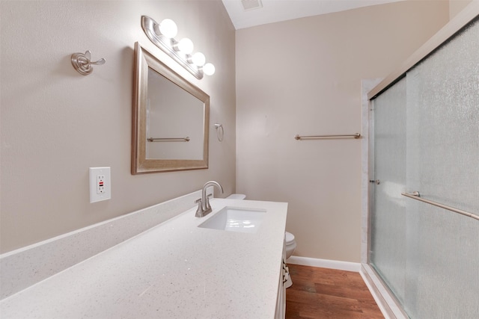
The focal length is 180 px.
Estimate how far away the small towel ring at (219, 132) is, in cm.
160.7
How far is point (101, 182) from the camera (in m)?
0.616
